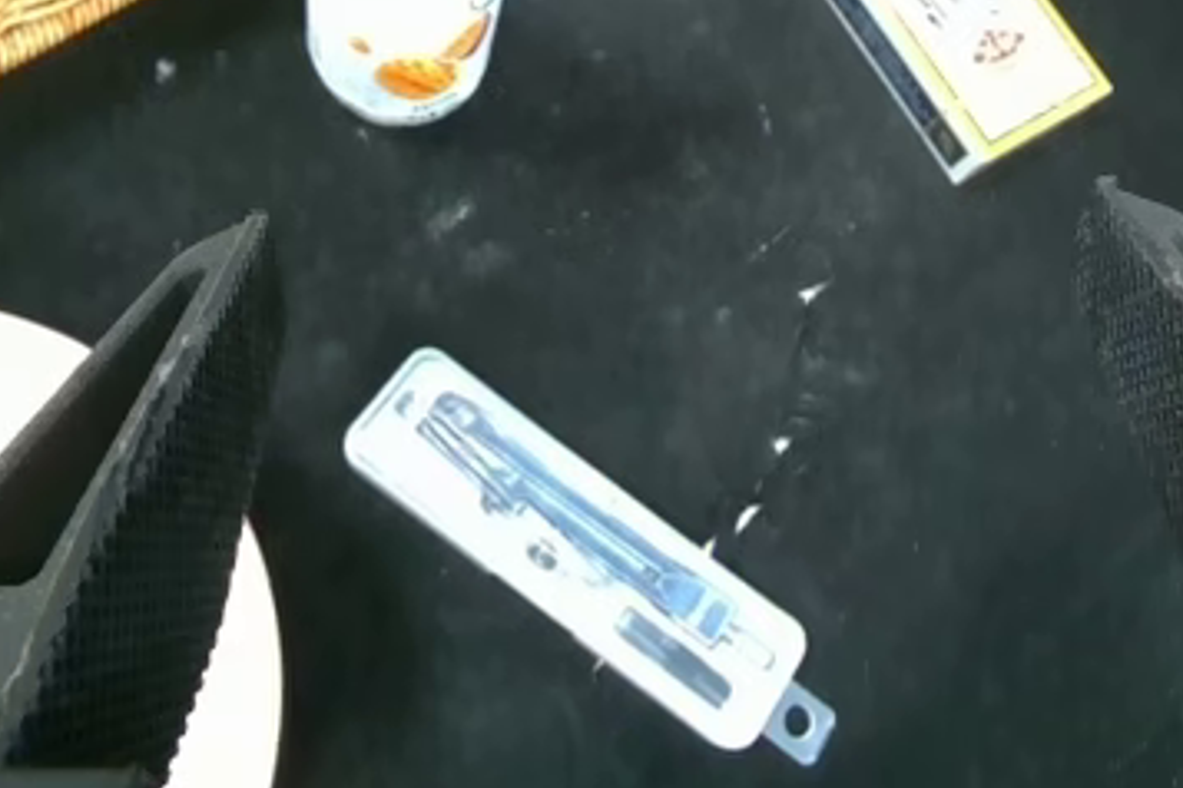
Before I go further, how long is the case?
13 centimetres

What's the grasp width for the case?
4 centimetres

